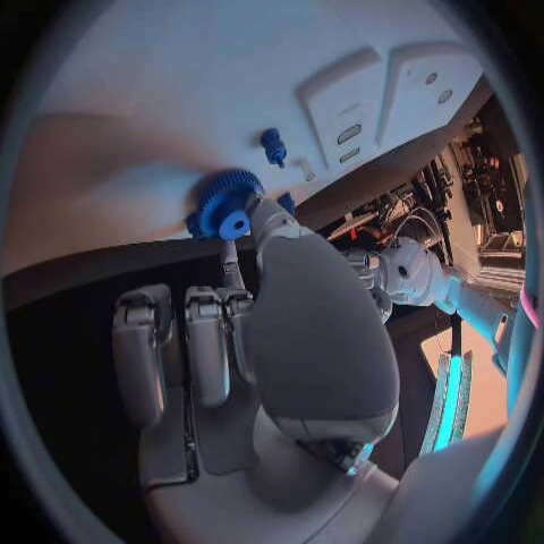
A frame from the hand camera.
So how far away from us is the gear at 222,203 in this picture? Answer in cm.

12.1 cm from the camera.

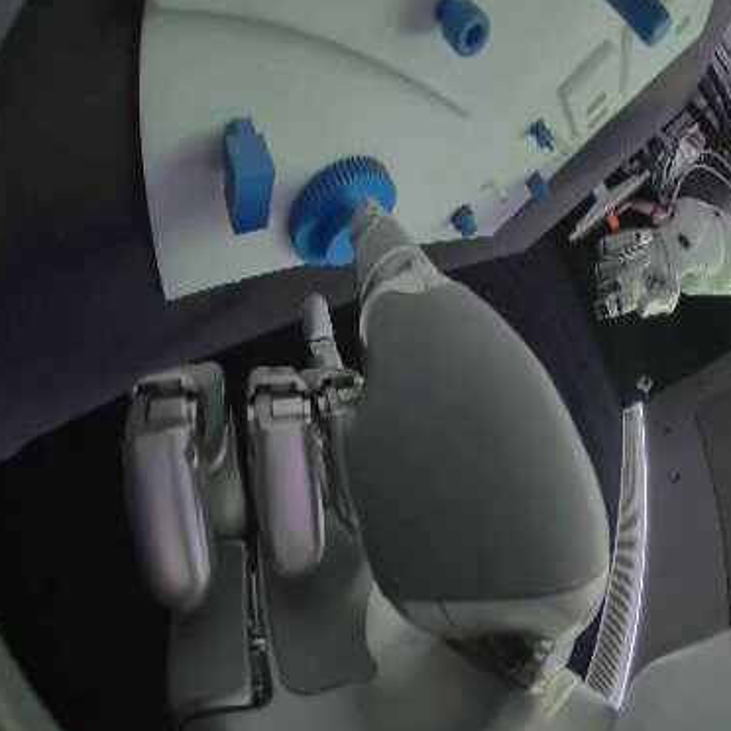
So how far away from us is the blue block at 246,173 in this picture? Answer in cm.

6.4 cm from the camera.

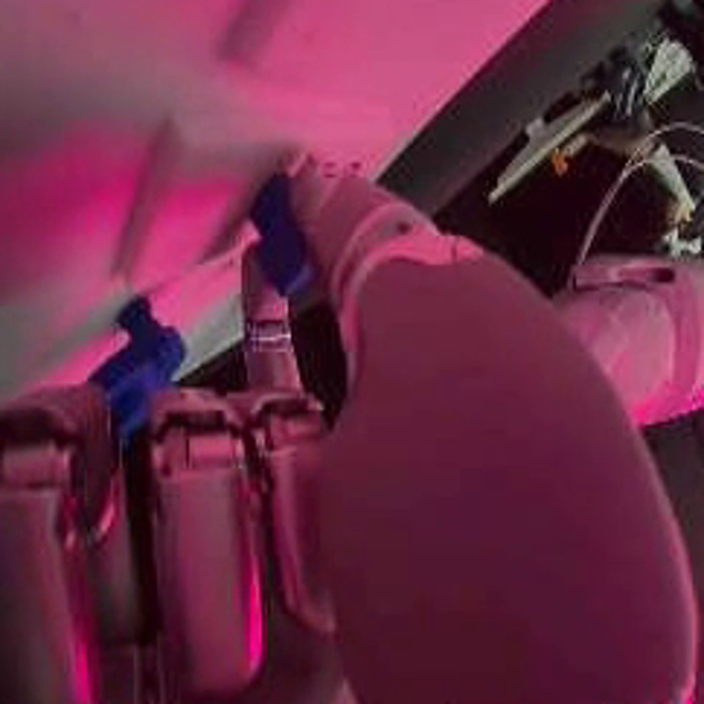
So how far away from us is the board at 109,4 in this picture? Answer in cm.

4.4 cm from the camera.

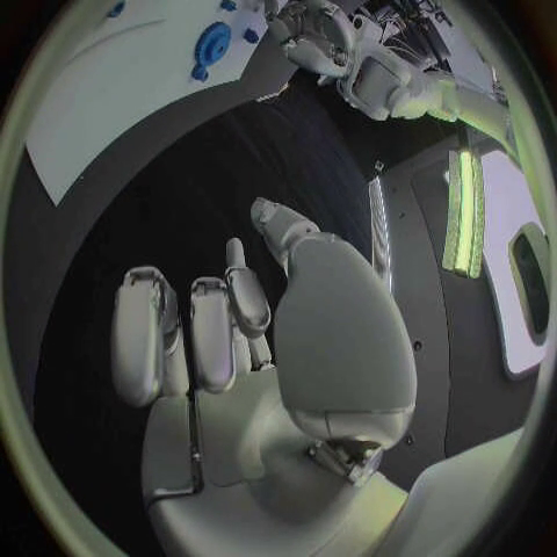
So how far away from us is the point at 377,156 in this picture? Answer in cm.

205.9 cm from the camera.

